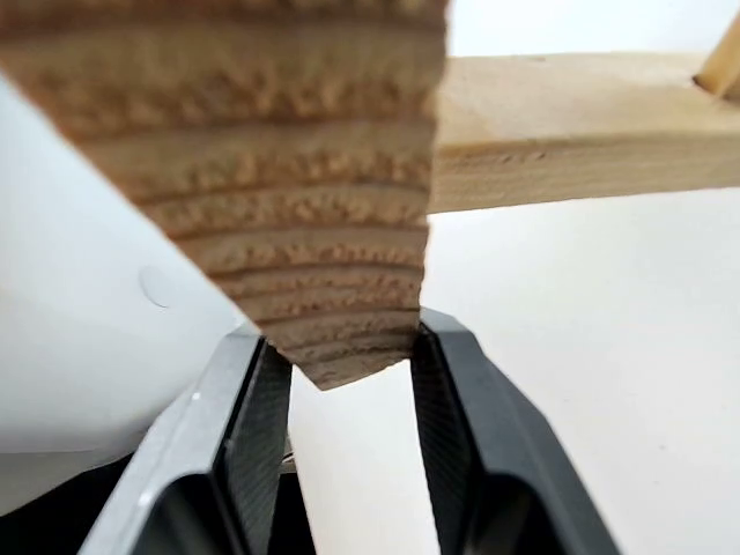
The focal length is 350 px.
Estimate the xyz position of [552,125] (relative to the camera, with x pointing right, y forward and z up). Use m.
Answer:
(0.046, 0.087, 0.042)

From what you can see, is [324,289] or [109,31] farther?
[324,289]

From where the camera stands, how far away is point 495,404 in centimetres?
6.0

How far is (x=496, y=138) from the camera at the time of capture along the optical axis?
82 mm

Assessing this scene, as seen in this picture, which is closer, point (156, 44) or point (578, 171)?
point (156, 44)

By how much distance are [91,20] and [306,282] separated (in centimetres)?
4.2

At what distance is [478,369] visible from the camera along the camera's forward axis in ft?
0.215

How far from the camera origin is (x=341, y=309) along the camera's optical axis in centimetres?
6.8

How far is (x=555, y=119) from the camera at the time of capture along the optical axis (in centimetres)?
8.8

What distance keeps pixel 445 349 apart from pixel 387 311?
0.54 inches

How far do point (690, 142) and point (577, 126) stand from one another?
35 millimetres

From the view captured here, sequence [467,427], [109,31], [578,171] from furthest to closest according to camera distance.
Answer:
[578,171]
[467,427]
[109,31]

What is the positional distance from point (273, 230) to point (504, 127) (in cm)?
6.4

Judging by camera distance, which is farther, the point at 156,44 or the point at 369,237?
the point at 369,237

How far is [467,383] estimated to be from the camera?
0.207 feet

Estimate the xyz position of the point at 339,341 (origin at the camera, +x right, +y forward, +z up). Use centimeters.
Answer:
(-0.6, 7.6, -1.0)

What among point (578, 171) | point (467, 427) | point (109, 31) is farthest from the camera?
point (578, 171)

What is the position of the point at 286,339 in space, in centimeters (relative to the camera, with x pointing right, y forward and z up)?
(-1.6, 7.0, -0.9)

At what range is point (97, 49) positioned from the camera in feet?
0.125

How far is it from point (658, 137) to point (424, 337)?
0.081 meters

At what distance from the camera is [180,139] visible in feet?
0.147

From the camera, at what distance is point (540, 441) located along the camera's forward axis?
0.058 meters
